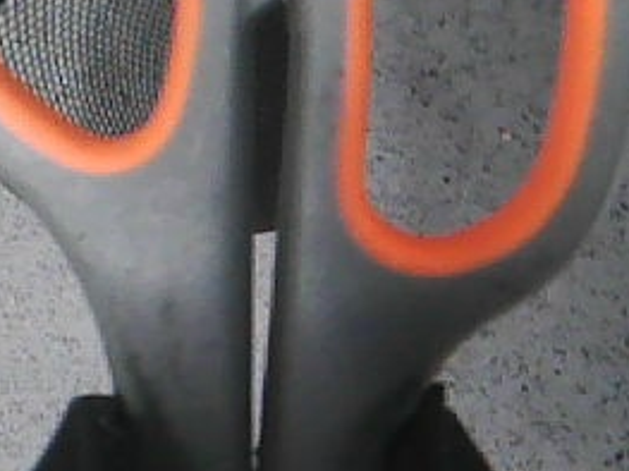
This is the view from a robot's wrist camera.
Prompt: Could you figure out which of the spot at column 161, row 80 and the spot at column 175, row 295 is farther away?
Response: The spot at column 161, row 80.

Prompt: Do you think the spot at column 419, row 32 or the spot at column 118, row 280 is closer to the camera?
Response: The spot at column 118, row 280.

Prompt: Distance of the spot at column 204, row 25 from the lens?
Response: Approx. 10.5 cm.

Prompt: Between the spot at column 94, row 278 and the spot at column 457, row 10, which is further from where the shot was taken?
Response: The spot at column 457, row 10.

